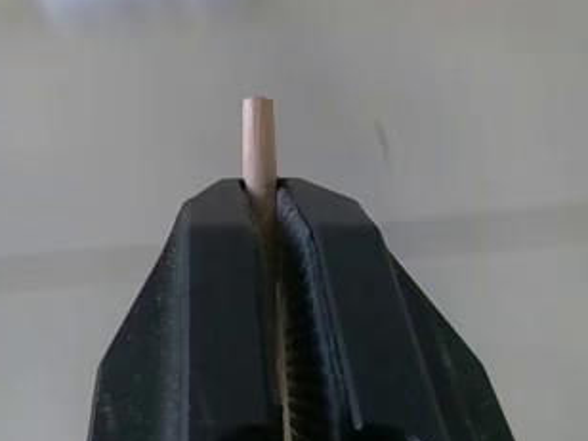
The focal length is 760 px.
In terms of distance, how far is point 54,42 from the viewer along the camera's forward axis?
0.18m

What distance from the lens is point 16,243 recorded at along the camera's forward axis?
0.15 metres

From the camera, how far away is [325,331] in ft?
0.23

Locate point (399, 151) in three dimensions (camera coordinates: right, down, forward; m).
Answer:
(0.024, -0.016, 0.179)

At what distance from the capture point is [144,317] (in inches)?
2.74

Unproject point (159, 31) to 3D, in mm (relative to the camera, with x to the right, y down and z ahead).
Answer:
(-34, -47, 184)

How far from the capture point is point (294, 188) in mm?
91

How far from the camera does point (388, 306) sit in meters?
0.07

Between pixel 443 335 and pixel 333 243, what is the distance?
1.3 cm

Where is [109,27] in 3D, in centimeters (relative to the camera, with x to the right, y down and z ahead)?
(-4.6, -4.8, 18.2)

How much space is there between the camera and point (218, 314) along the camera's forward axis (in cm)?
6.7

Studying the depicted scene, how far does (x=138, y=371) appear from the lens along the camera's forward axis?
0.07 meters

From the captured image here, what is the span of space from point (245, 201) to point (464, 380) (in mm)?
31

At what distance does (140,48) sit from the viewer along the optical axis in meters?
0.18
